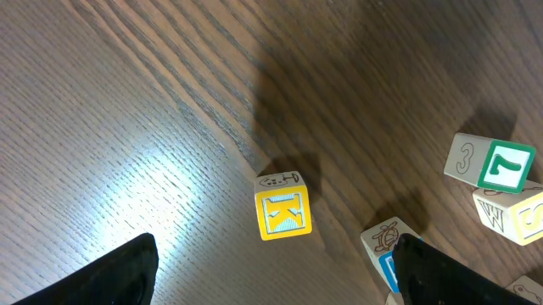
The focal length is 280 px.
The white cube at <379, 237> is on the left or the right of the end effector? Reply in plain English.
Right for the white cube at <379, 237>.
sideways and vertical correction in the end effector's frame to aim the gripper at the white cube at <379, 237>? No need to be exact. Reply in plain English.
It's 7 cm to the right and 6 cm down in the gripper's frame.
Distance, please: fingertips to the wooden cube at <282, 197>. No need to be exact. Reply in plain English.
Estimated at 6 cm.
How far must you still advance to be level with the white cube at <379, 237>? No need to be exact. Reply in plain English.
Approximately 7 cm.
